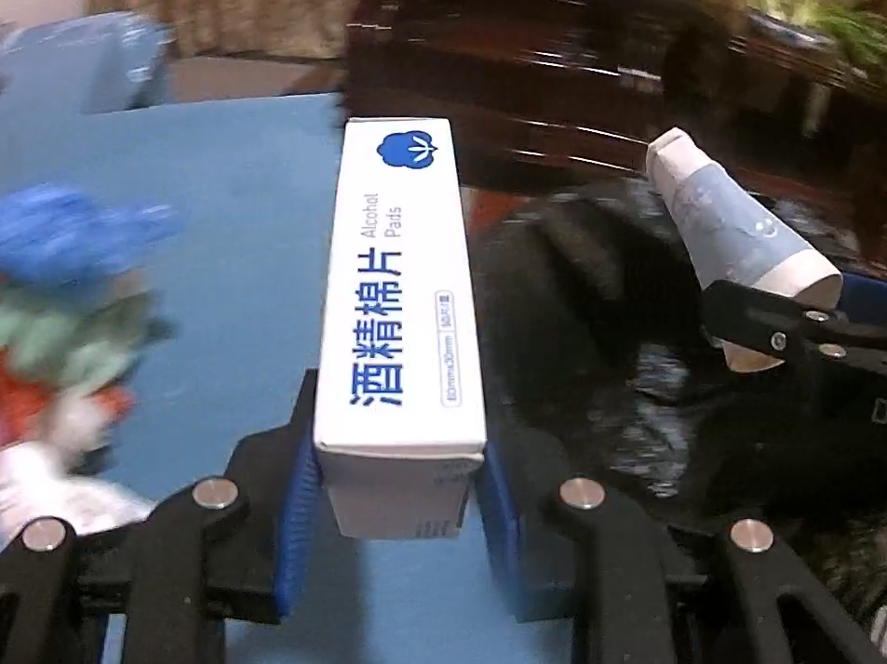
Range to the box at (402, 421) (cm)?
From the lens, the box at (402, 421) is about 9.2 centimeters away.
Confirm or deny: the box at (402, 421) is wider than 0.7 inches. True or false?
true
